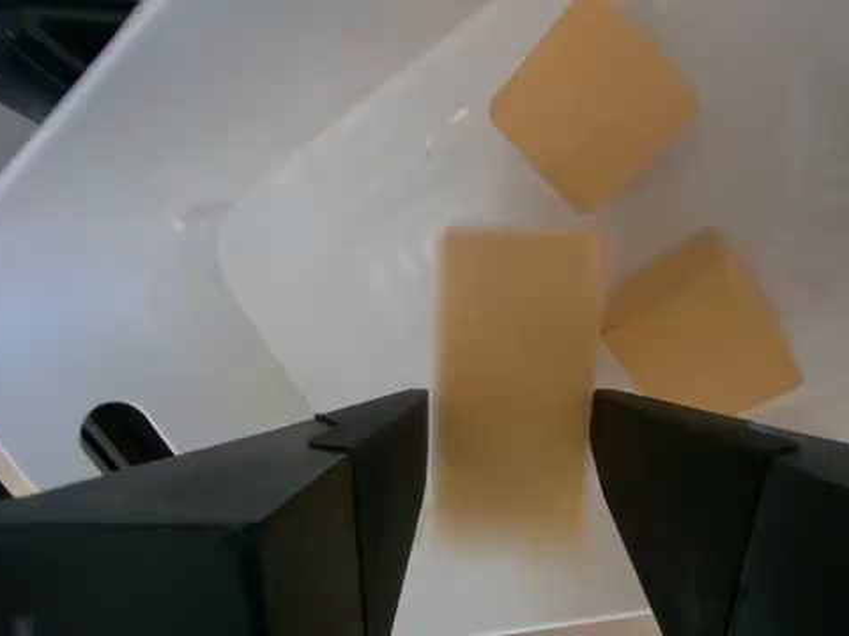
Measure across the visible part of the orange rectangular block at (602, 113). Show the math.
Real size ≈ 3.3 cm
Edge pixels: (538, 46), (649, 162)
Size in the image = sqrt((649 - 538)^2 + (162 - 46)^2) = 161 px
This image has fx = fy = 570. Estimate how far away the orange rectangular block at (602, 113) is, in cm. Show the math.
Distance from the camera = focal length * real size / size in the image = 570 * 3.3 / 161 = 11.7 cm
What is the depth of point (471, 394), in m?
0.10
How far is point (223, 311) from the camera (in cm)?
18.9
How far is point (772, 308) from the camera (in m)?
0.14
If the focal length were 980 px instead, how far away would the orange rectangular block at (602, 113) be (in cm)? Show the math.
Distance from the camera = focal length * real size / size in the image = 980 * 3.3 / 161 = 20.1 cm
